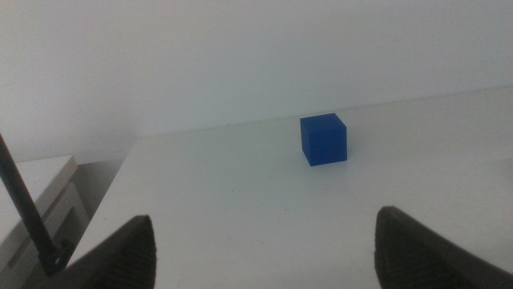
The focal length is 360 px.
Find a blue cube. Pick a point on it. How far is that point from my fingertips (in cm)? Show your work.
Where the fingertips would meet: pixel (271, 233), depth: about 11.9 cm
Blue cube: pixel (323, 128), depth: about 47.4 cm
Forward = object depth - fingertip depth = 47.4 - 11.9 = 35.5 cm
Right of the fingertips: about 7.9 cm
Down from the fingertips: about -5.3 cm
Straight-line distance = sqrt(forward^2 + right^2 + down^2) = sqrt(35.5^2 + 7.9^2 + (-5.3)^2) = 36.8 cm
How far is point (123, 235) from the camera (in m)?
0.099
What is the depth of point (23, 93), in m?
0.620
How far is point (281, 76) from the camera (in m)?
0.623
